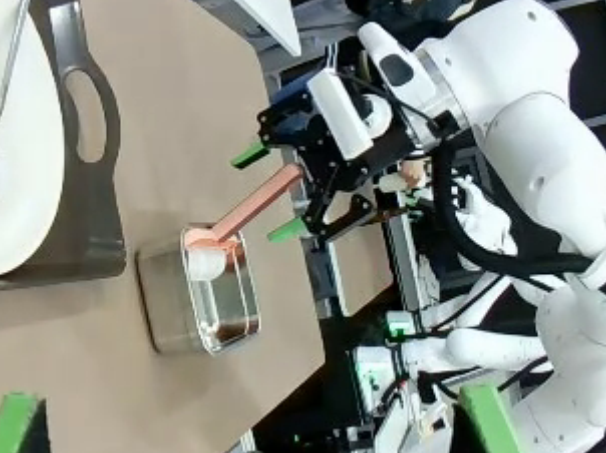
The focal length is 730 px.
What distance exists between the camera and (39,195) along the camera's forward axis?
0.50m

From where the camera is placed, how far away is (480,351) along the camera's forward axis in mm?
2096

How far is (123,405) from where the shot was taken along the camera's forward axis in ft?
1.94

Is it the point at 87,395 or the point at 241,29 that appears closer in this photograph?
the point at 87,395

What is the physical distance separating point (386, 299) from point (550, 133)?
2407mm

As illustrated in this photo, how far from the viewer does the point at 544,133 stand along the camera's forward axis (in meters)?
0.64

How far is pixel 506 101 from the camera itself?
2.123ft

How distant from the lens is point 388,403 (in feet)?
7.83

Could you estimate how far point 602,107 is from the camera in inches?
179.23

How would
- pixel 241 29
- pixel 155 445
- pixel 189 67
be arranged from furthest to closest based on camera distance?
pixel 241 29, pixel 189 67, pixel 155 445

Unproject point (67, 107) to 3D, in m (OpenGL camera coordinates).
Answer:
(-0.198, 0.101, -0.586)

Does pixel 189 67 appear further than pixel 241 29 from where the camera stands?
No

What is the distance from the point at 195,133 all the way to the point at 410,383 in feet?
5.85

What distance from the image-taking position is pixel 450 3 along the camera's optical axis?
3.23 meters

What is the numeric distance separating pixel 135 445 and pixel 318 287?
64.25 inches

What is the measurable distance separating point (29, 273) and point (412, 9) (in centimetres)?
301.9

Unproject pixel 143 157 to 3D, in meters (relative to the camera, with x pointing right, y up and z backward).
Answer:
(-0.164, 0.071, -0.736)
